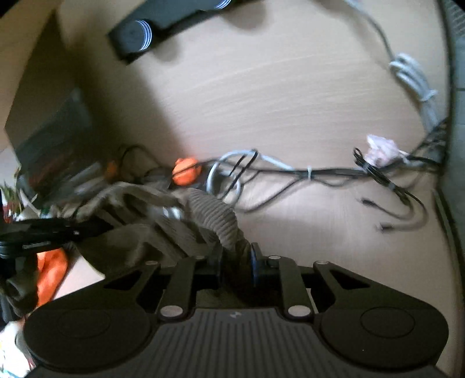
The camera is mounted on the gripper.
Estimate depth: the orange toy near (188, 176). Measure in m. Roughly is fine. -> 0.41
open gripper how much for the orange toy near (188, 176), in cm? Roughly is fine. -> 5
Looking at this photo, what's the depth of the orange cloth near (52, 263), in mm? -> 374
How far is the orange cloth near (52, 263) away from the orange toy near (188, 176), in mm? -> 409
